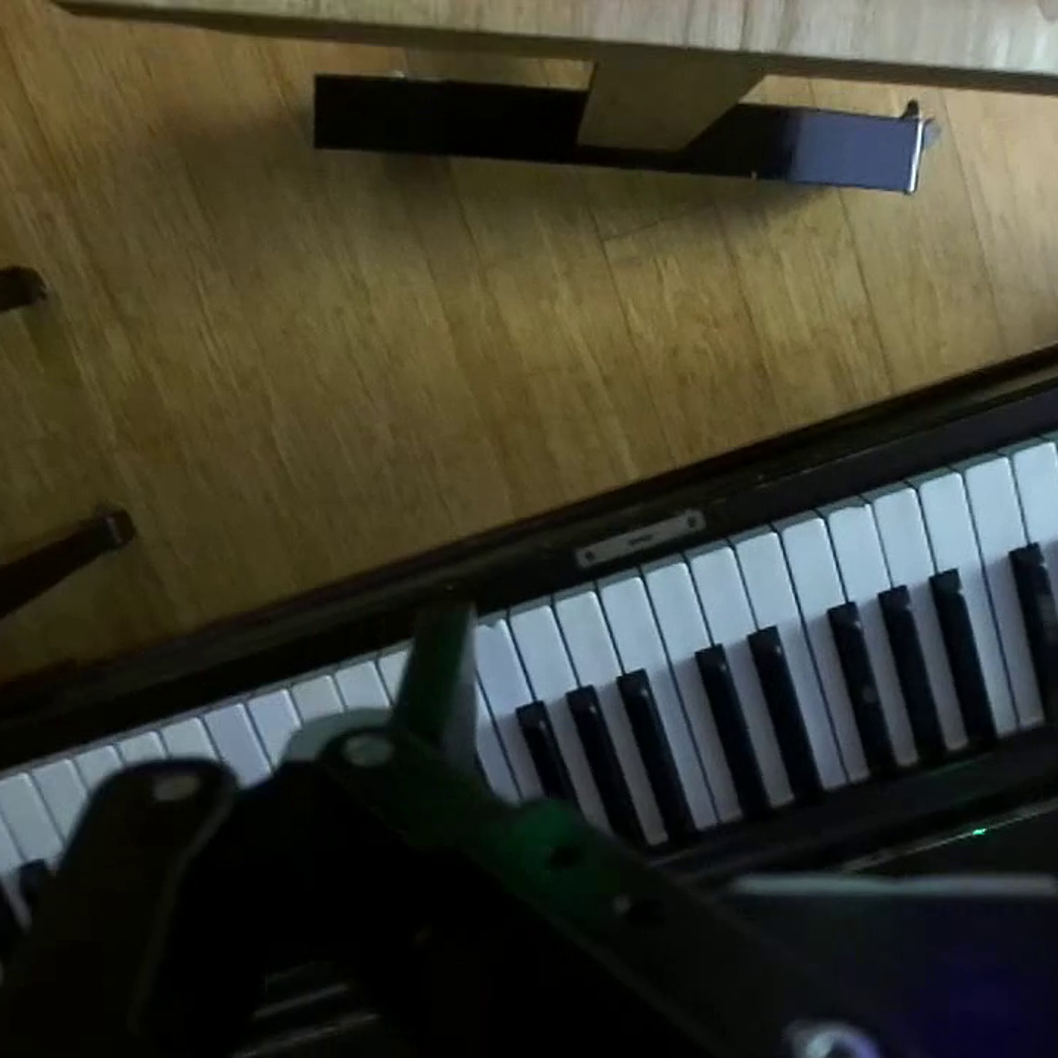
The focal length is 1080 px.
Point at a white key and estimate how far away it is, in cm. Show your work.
Pixel: (944, 490)
Endpoints: (936, 477), (1009, 733)
Apparent size = sqrt((1009 - 936)^2 + (733 - 477)^2) = 266 px
Physical size ≈ 14.1 cm
Distance from the camera = focal length * physical size / apparent size = 1080 * 14.1 / 266 = 57.2 cm
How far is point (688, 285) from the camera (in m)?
1.241
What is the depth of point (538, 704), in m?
0.551
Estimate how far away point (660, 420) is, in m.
1.275
